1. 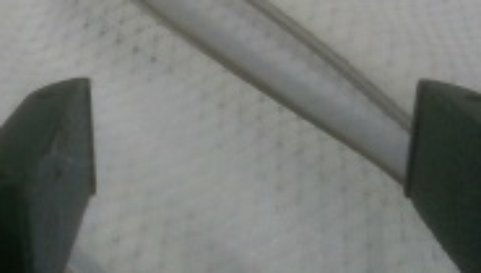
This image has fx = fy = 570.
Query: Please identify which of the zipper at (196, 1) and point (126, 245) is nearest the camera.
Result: Point (126, 245)
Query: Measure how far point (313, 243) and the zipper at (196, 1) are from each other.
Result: 10.2 cm
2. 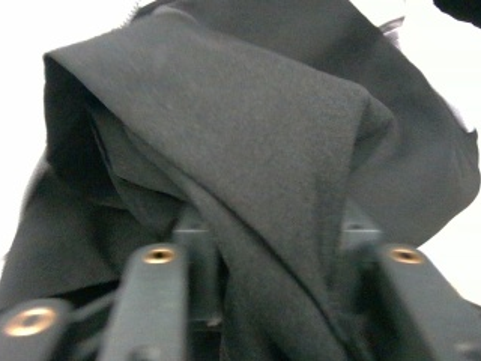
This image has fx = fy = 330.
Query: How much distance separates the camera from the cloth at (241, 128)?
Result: 9.0 cm
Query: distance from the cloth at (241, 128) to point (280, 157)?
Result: 1.3 cm
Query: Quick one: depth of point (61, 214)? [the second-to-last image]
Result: 8.1 cm
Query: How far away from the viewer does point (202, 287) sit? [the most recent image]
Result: 8.2 cm
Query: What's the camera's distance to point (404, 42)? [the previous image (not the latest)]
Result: 20.7 cm
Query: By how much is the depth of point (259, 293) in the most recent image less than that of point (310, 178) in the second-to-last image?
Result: 9.4 cm
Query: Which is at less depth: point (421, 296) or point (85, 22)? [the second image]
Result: Point (421, 296)
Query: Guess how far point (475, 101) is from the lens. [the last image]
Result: 25.6 cm
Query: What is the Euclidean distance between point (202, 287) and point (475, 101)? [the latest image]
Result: 27.6 cm
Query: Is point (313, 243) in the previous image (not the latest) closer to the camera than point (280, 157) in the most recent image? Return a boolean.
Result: False
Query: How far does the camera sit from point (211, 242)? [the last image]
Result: 8.3 cm
